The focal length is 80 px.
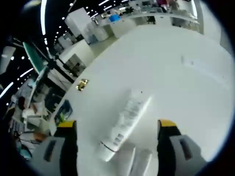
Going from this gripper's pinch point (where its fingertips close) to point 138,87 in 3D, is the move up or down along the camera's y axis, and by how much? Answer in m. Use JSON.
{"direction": "up", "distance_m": 0.056}

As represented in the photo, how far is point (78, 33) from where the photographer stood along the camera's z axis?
298.3cm

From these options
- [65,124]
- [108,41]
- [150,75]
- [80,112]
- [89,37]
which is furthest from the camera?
[89,37]

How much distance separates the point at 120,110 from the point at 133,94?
5.6 centimetres

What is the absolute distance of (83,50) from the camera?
1501 millimetres

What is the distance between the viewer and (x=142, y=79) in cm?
21.8

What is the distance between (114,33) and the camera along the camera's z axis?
2207 mm

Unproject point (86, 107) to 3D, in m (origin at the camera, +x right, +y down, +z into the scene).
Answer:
(-0.103, 0.070, 0.239)

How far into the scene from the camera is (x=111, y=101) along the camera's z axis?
0.215m

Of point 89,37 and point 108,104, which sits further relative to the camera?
point 89,37

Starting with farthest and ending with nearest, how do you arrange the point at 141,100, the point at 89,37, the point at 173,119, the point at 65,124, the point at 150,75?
the point at 89,37, the point at 150,75, the point at 141,100, the point at 173,119, the point at 65,124

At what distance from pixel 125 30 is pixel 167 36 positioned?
214.0 centimetres

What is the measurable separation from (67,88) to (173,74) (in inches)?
75.49

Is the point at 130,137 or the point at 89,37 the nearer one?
the point at 130,137

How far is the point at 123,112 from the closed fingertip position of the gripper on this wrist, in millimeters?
57

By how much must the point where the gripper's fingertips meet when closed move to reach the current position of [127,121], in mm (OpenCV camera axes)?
(12, 26, 38)

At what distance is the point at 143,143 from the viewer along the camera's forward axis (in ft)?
0.404

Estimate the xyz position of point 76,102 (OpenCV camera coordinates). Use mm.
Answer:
(-164, 62, 276)

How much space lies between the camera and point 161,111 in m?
0.148

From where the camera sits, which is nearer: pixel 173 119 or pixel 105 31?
pixel 173 119

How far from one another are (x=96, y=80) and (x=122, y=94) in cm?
13.6

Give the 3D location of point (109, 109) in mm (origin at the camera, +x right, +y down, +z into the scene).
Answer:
(-21, 62, 203)

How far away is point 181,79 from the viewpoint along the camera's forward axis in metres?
0.161

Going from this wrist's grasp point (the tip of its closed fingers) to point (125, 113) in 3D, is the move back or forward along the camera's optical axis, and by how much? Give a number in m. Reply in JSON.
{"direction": "forward", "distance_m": 0.051}

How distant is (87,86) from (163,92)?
27.7 cm

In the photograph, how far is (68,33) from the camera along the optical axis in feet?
10.673

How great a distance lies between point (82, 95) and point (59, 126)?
226mm
